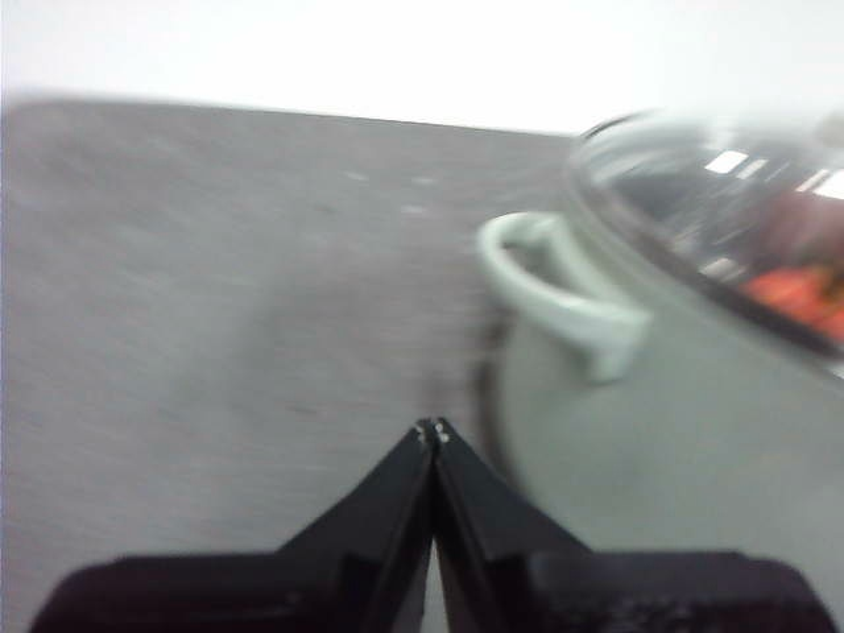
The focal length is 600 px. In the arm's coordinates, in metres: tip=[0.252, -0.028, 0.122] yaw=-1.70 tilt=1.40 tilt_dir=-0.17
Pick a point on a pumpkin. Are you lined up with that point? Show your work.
Pumpkin: pixel (798, 293)
Going straight down, the gripper lands: below the picture
Error right in the picture ≈ 0.156 m
Error up in the picture ≈ 0.123 m
Picture right, in the arm's axes = (cos(yaw), sin(yaw)) = (cos(-1.70), sin(-1.70)) = (-0.129, -0.992)
Picture up, in the arm's axes = (-sin(yaw), cos(yaw)) = (0.992, -0.129)
Move = error right · picture right + error up · picture up = 0.156 · (-0.129, -0.992) + 0.123 · (0.992, -0.129) = (0.102, -0.171) m
New position = tip + move = (0.252, -0.028) + (0.102, -0.171) = (0.354, -0.199) m
Distance to move = √(0.102² + (-0.171)²) = 0.199 m
Lined up (within 0.02 m)? 0.199 ≥ 0.02, so no
